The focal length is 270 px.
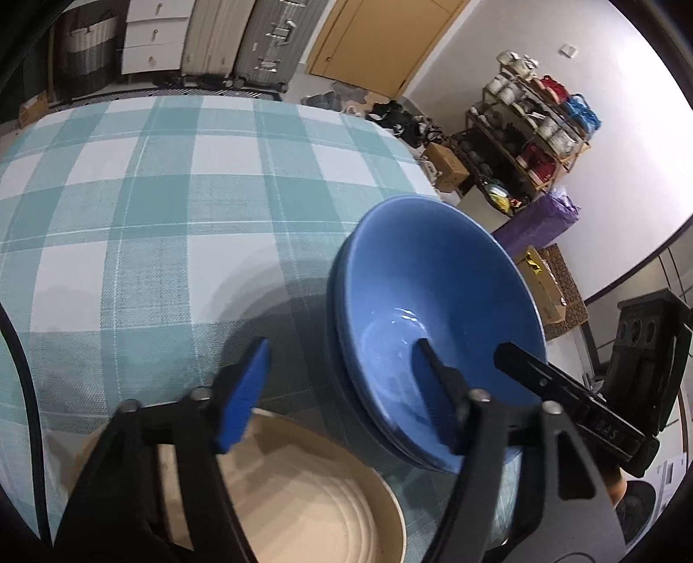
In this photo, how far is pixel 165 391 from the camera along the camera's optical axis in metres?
0.151

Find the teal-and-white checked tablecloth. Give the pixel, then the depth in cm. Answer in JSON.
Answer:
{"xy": [173, 208], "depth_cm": 22.5}

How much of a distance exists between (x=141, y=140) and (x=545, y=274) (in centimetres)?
166.8

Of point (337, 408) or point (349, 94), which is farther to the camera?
point (349, 94)

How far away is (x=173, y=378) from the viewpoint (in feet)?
0.521

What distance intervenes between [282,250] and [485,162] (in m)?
1.944

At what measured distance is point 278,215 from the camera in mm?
278

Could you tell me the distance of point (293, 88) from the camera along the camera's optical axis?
1666 millimetres

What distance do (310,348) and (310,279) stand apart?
69mm

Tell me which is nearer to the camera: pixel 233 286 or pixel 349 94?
pixel 233 286

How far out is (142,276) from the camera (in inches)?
7.18

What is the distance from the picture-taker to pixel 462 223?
0.657 ft

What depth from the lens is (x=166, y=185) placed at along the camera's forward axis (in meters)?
0.234

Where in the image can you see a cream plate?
[312,507]

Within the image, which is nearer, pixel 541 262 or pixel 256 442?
pixel 256 442

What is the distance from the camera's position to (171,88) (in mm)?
1123

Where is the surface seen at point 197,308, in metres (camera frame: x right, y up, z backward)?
(-0.116, -0.030, -0.194)

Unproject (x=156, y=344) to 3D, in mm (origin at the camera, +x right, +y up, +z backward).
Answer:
(-141, -56, -164)

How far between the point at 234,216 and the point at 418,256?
18.1 centimetres
